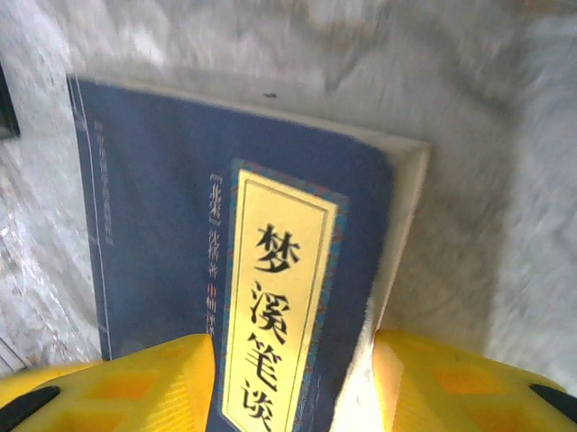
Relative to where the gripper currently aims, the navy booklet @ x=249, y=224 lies 1.2 cm to the left and 2.8 cm up.
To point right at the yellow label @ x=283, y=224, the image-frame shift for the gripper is up.
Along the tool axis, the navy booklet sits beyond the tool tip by 1.8 cm.
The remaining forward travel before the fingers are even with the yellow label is 1.1 cm.
